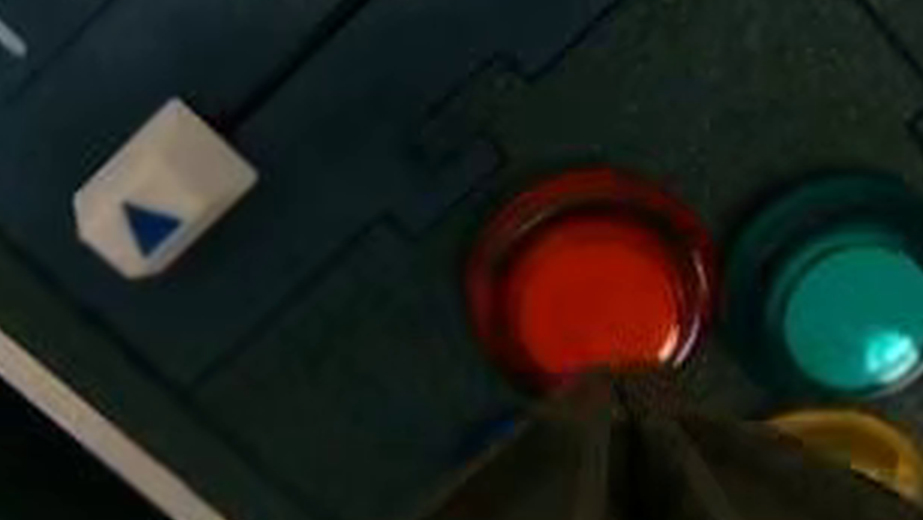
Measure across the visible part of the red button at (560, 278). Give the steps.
Real size ≈ 3.2 cm
Opposite edges: (466, 298), (710, 248)
Size in the image = √((710 − 466)² + (298 − 248)²) = 249 px
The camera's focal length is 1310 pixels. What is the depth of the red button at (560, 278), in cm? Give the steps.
Depth = focal length × real size / size in the image = 1310 × 3.2 / 249 = 16.8 cm
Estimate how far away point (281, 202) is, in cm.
16.5
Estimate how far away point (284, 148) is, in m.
0.163
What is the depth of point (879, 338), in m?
0.168
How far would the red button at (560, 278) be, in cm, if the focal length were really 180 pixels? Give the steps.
Depth = focal length × real size / size in the image = 180 × 3.2 / 249 = 2.3 cm
